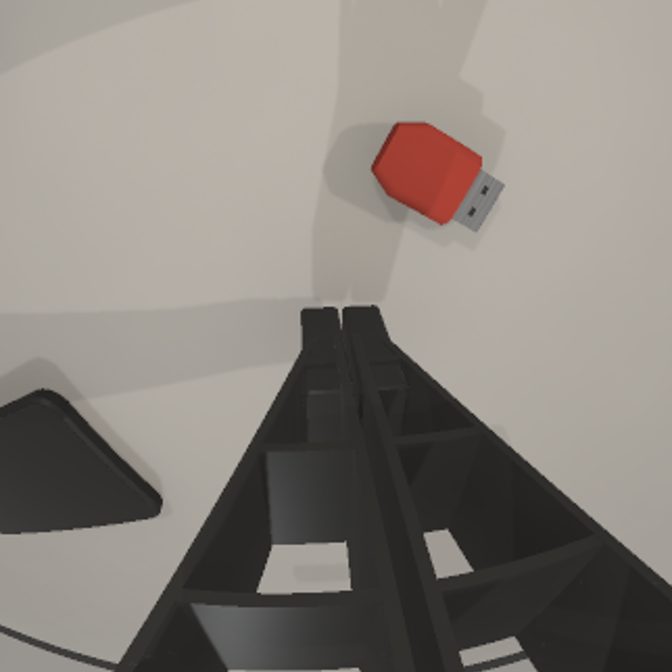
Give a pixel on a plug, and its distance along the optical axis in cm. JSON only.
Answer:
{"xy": [435, 176], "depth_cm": 8.9}

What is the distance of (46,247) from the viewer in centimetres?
10.2

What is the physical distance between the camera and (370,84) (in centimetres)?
8.6

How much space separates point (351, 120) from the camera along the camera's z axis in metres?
0.090

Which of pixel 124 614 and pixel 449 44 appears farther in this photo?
pixel 124 614

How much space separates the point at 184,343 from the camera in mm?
120

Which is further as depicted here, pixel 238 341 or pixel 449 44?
pixel 238 341

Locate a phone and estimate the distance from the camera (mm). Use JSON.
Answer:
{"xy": [38, 470], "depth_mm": 144}

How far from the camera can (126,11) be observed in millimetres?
71

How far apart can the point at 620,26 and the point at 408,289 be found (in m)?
0.099

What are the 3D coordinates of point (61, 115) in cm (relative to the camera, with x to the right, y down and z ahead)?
(-7.1, -5.3, 8.3)

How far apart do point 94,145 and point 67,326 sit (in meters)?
0.059

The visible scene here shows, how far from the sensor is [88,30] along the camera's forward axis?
0.235 feet

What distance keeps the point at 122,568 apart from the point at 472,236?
0.248 m

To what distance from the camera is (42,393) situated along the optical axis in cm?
12.6

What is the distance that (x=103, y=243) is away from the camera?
10.3cm

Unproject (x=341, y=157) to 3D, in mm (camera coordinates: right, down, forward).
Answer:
(2, -42, 95)

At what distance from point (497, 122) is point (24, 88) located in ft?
0.415
